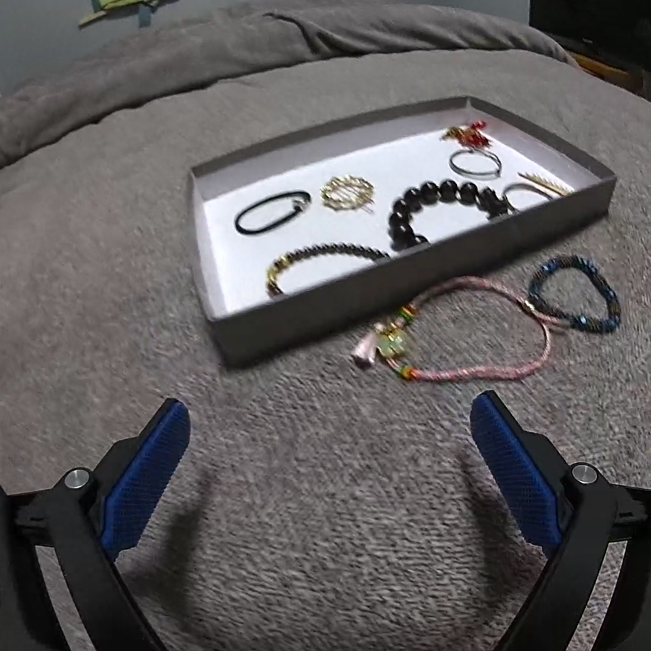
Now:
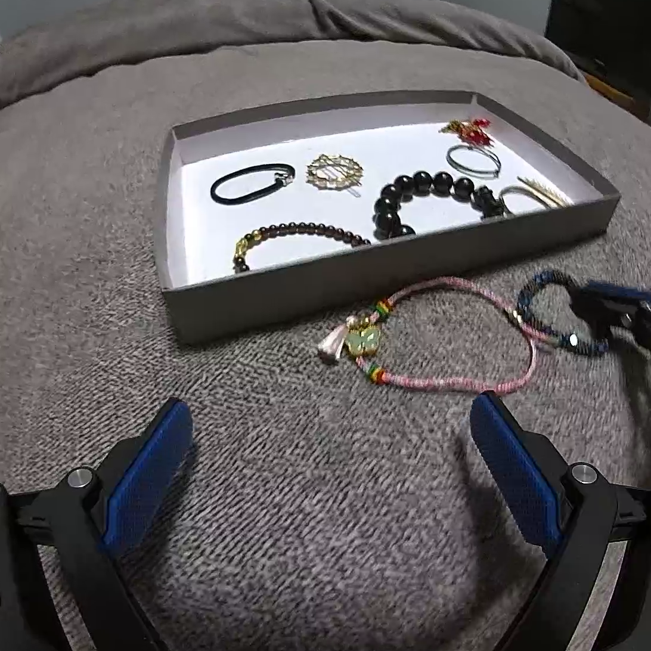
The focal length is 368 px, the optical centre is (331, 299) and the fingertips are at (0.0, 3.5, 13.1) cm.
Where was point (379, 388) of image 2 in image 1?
[411, 384]
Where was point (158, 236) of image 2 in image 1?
[195, 272]
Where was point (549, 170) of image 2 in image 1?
[548, 162]
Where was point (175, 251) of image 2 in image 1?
[212, 284]
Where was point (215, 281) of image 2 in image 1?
[254, 307]
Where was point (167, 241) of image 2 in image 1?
[203, 275]
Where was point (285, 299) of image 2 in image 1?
[319, 316]
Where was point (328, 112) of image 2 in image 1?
[334, 135]
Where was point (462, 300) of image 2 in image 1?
[478, 297]
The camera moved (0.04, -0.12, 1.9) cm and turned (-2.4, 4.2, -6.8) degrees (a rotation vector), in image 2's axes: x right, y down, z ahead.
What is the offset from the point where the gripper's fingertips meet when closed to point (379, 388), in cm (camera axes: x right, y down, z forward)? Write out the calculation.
Match in image 1: (411, 384)
Lens distortion: small
With the camera's turn undone = (411, 384) rotated by (2.4, -4.2, 6.8) degrees = (373, 374)
Shift in y = 374 - 388 = -14 px
Pixels from centre = 374 - 299 = 75 px
Depth = (focal length * move down - pixels from centre * move ahead) / shift = (368 * (-0.12) - 75 * 1.9) / (-14) = (-44.16 - 142.5) / (-14) = -186.66 / (-14) = 13.3 cm
Right of the camera = (x - centre x) * depth / focal length = (379 - 331) * 13.3 / 368 = 1.7 cm
Down from the camera = (y - centre y) * depth / focal length = (388 - 299) * 13.3 / 368 = 3.2 cm
From the fingertips = (right, down, depth) - fingertips = (1.7, 3.2, 13.3) - (0.0, 3.5, 13.1) = (1.7, -0.3, 0.2) cm
Would closing now pinch that exact spot? yes
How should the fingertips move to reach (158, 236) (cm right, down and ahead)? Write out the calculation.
Match in image 1: (195, 272)
Lens distortion: too large to triangulate
Estimated depth: about 15.9 cm
Right of the camera: about -8.2 cm
Down from the camera: about -3.0 cm
From the fingertips = (right, down, depth) - fingertips = (-8.2, -3.0, 15.9) - (0.0, 3.5, 13.1) = (-8.2, -6.5, 2.8) cm
Would closing now pinch that exact spot? no
